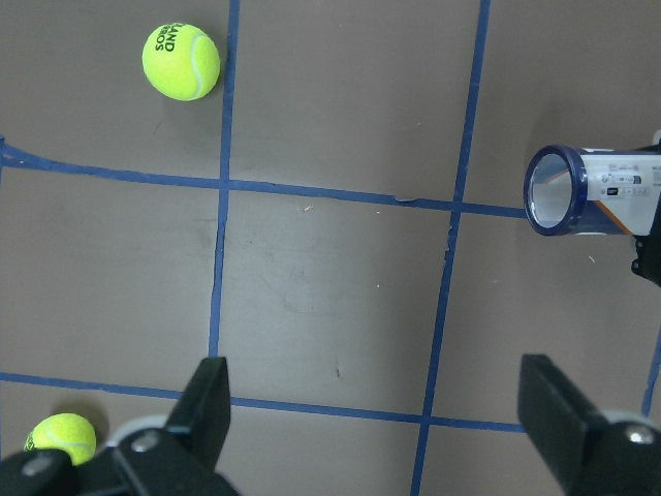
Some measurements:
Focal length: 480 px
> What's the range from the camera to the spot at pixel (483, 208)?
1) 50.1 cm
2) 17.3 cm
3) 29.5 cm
1
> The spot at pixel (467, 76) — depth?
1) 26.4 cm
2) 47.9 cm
2
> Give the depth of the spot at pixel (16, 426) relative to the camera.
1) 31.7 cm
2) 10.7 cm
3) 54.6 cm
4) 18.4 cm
3
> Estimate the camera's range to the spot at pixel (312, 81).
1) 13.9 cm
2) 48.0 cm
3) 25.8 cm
2
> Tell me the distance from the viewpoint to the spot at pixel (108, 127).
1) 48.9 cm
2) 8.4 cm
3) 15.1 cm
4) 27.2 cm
1
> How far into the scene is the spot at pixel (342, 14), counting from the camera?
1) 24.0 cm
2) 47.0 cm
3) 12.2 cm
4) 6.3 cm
2
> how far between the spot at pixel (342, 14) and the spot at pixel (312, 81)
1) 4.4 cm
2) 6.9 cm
2
